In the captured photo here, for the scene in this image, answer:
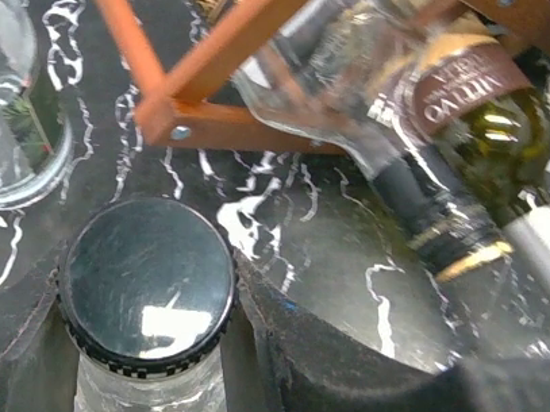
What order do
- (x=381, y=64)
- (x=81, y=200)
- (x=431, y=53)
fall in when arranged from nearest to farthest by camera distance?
(x=381, y=64)
(x=431, y=53)
(x=81, y=200)

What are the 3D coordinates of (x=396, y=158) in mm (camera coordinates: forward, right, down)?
(231, 44, -18)

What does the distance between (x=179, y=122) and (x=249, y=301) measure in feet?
0.419

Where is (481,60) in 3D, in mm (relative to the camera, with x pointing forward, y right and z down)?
(302, 97, -71)

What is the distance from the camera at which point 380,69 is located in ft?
0.750

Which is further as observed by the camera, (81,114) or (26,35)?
(81,114)

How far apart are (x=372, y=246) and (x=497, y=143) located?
0.355ft

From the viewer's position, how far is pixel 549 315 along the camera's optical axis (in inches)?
15.12

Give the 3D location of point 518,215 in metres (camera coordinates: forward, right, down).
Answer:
(0.305, 0.113, 0.004)

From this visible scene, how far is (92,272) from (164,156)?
11.53 inches

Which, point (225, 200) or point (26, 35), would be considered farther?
point (225, 200)

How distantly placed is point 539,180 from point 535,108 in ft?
0.114

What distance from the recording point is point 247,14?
0.650ft

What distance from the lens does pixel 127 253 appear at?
0.107 metres

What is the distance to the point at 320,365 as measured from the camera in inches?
3.04

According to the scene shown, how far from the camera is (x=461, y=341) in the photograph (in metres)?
0.371

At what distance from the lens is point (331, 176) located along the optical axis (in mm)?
400

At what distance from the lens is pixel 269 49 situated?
0.232 meters

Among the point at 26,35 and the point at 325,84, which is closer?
the point at 325,84

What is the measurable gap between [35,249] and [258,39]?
0.225m

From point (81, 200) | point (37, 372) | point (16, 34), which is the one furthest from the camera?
point (81, 200)

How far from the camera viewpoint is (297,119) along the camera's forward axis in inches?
9.55
